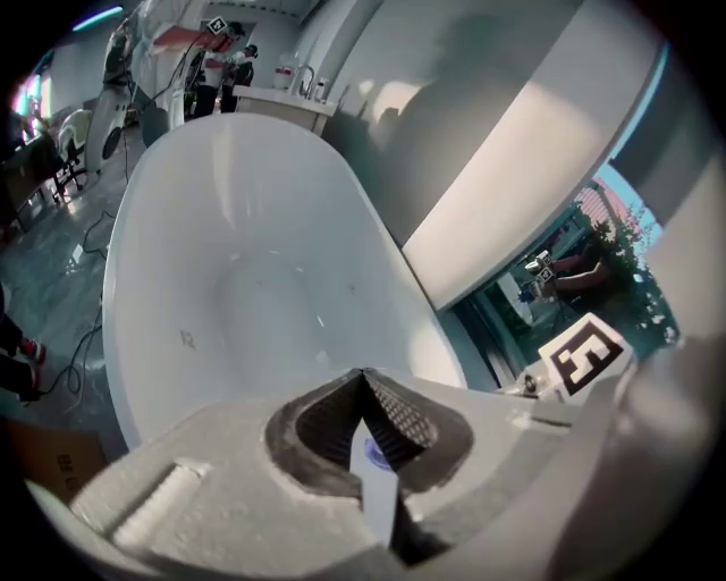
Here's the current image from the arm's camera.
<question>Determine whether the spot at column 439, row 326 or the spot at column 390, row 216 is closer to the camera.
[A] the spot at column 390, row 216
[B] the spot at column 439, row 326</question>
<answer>B</answer>
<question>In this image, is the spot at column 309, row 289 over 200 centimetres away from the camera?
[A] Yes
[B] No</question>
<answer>B</answer>
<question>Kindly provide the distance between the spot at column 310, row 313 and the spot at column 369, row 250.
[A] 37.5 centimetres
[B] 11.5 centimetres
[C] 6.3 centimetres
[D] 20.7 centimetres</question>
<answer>A</answer>
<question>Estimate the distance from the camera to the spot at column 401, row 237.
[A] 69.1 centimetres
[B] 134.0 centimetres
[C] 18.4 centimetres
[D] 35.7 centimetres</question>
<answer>A</answer>
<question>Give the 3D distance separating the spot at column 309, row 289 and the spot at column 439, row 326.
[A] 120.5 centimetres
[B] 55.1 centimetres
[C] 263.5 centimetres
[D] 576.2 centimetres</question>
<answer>B</answer>
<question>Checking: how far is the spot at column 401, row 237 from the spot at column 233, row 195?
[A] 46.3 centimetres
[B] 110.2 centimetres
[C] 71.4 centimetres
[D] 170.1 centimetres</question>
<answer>C</answer>
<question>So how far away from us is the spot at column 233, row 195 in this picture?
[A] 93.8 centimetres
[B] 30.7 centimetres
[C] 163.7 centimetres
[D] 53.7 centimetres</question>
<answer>D</answer>
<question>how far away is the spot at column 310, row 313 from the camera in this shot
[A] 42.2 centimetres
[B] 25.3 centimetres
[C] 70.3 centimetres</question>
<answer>C</answer>
